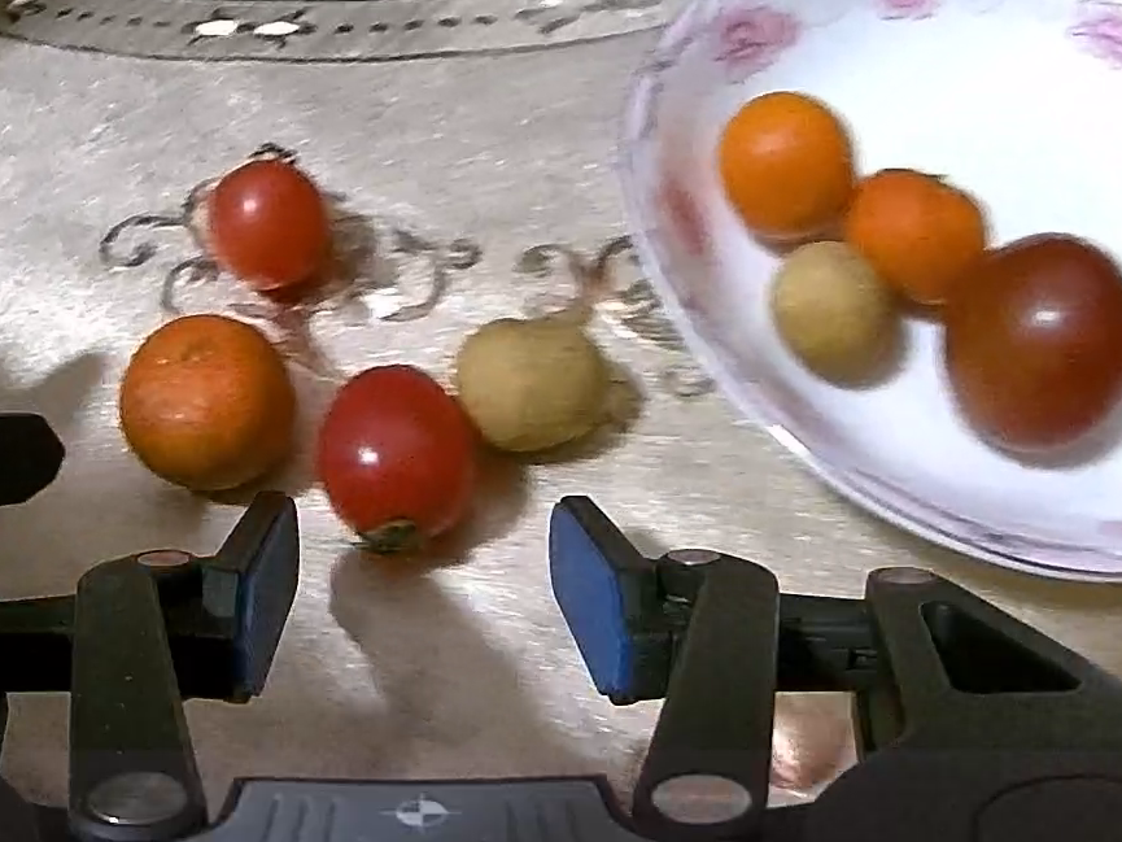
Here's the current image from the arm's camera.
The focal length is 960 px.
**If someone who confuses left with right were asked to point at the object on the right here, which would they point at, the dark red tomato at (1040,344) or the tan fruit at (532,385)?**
The tan fruit

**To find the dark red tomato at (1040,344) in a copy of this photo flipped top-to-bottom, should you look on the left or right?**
Right

